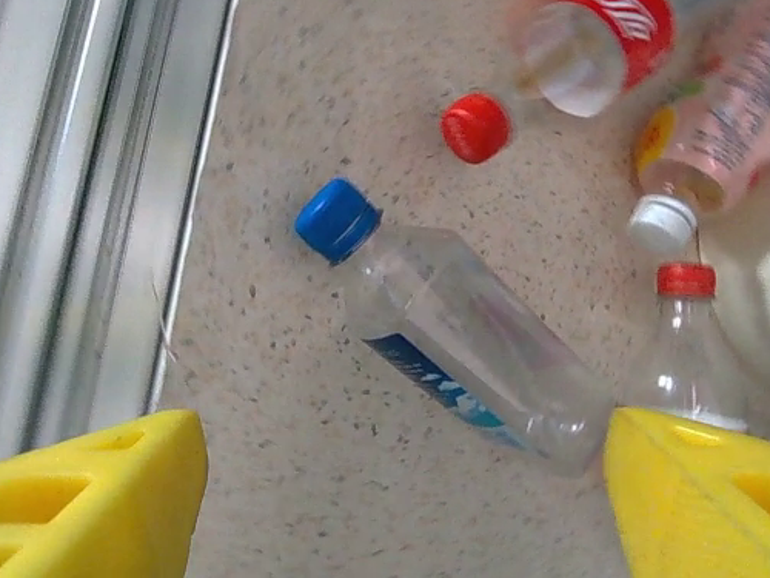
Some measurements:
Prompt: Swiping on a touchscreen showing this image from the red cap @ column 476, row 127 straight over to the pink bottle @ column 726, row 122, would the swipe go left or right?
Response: Right

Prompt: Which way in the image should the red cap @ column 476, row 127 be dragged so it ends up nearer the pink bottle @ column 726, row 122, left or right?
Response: Right

